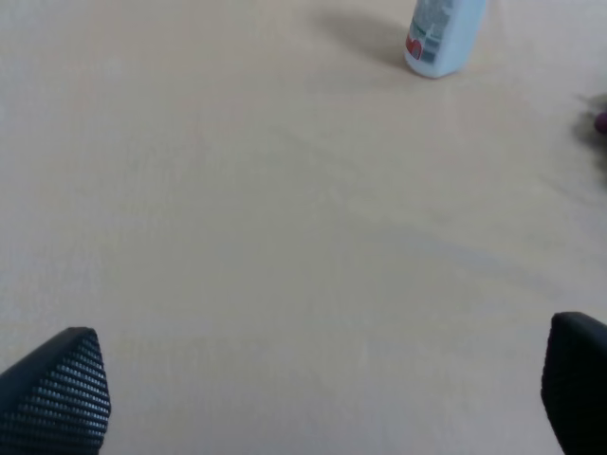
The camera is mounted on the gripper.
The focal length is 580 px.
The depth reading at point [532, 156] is 48.5cm.
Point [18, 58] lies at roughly 50.6cm from the camera.
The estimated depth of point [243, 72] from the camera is 51.6cm.
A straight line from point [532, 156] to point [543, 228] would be 7.2cm long.
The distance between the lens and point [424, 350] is 38.5cm.
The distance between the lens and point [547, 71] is 54.4cm.
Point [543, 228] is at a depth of 44.6cm.
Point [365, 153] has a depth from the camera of 47.5cm.
